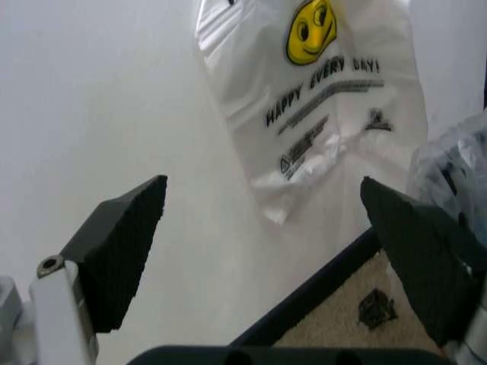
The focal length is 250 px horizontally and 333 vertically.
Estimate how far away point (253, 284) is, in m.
0.42
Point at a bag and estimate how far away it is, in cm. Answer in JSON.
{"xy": [313, 77], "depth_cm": 37.6}
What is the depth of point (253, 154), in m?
0.36
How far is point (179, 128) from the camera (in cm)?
31.9
